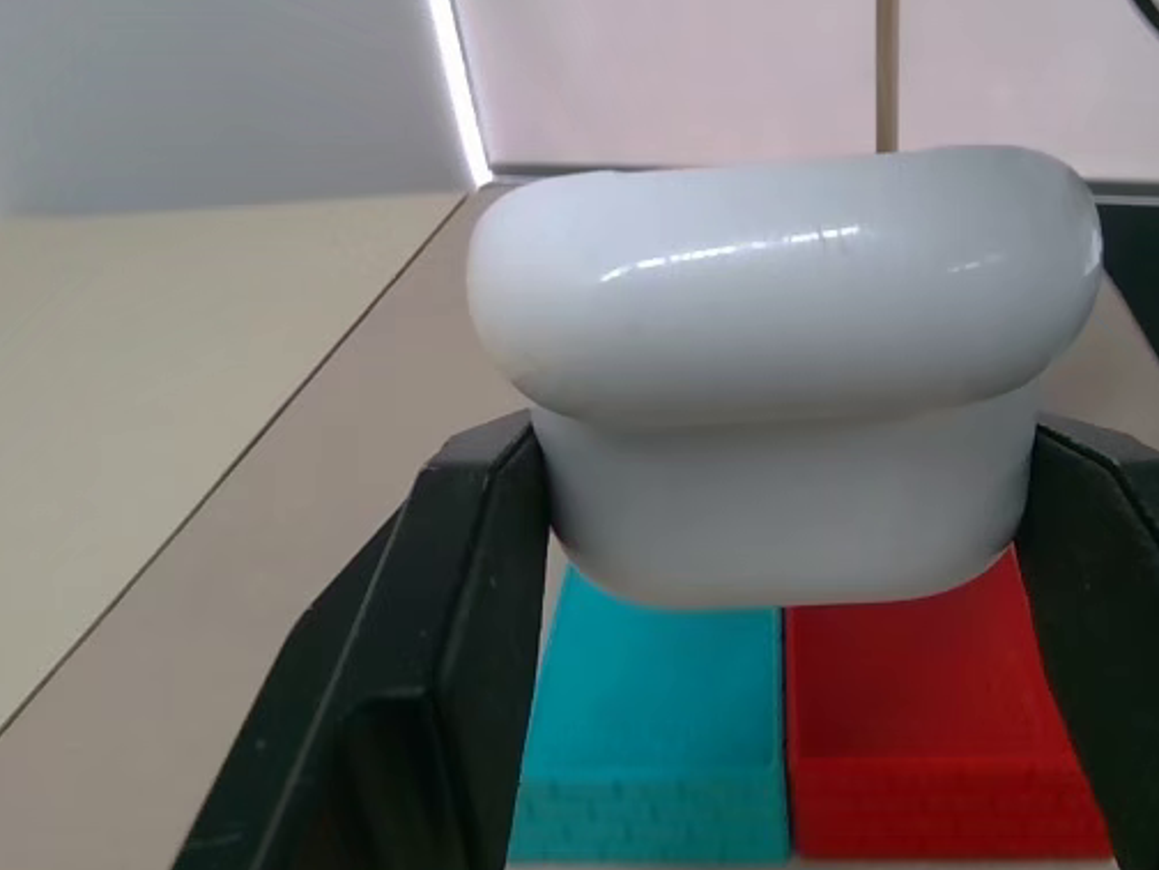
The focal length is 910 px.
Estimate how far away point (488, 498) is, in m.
0.078
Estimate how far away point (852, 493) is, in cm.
8.7
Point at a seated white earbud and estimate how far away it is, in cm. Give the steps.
Position in the image: (778, 364)
Edge pixels: (534, 401), (1048, 364)
Size in the image = √((1048 − 534)² + (401 − 364)²) = 515 px
Actual size ≈ 4.4 cm
Depth = focal length × actual size ÷ size in the image = 910 × 4.4 ÷ 515 = 7.8 cm
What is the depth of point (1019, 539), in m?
0.095
